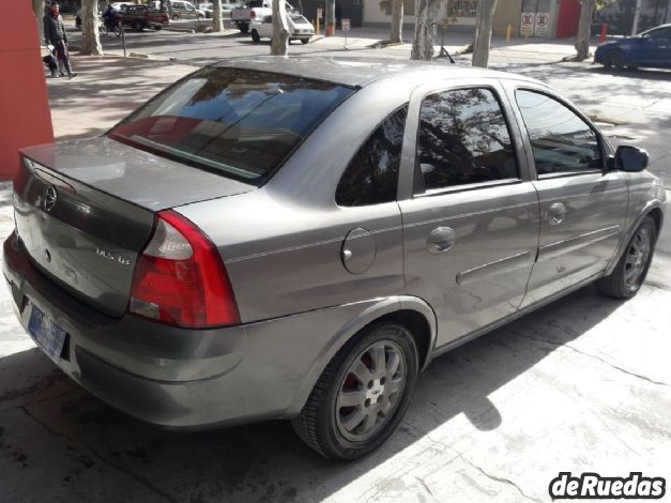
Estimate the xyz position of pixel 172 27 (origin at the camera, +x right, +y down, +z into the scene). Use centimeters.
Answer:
(-987, -1361, 3894)

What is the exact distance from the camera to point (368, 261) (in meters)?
2.59

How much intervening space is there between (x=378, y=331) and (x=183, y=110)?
145cm

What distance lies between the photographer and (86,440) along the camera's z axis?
2899mm

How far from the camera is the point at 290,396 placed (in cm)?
246

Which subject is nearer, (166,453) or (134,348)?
(134,348)

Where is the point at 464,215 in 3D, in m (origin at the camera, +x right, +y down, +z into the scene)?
(0.60, -0.17, 3.00)

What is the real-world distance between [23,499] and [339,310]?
1.46 m

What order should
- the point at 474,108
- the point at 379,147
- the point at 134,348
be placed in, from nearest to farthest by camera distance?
the point at 134,348, the point at 379,147, the point at 474,108

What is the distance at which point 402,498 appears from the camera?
106 inches

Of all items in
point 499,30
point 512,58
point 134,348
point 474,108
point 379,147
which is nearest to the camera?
point 134,348

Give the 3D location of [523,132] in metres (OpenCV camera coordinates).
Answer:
(1.01, -0.64, 3.43)

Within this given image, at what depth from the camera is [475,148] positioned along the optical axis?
3192 mm

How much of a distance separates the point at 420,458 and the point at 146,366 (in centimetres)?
139

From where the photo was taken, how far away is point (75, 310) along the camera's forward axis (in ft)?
8.13

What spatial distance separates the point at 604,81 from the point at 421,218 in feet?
61.9

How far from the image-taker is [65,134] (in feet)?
30.5

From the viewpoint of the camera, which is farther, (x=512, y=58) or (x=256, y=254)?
(x=512, y=58)

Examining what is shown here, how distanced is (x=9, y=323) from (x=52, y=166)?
1632mm

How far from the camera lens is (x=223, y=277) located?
7.19ft

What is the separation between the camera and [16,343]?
3.70 metres

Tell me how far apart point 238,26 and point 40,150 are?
35.3 metres

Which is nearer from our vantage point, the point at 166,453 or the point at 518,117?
the point at 166,453
